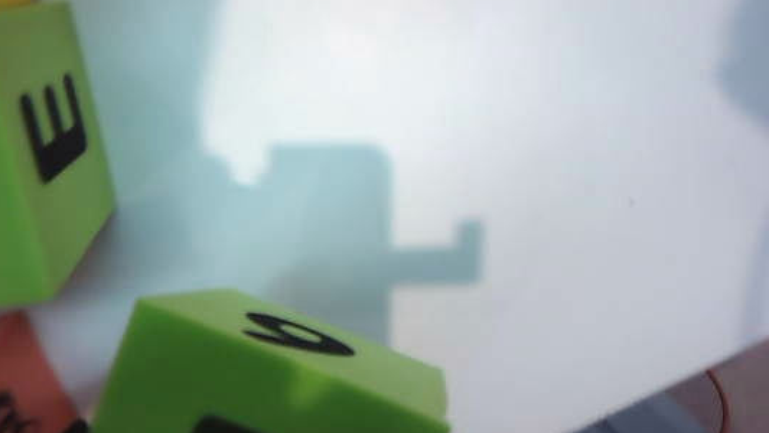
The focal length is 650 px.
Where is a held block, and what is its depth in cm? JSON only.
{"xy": [280, 403], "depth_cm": 9.6}
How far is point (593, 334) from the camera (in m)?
0.189
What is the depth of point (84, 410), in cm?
18.4
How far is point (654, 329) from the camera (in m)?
0.190
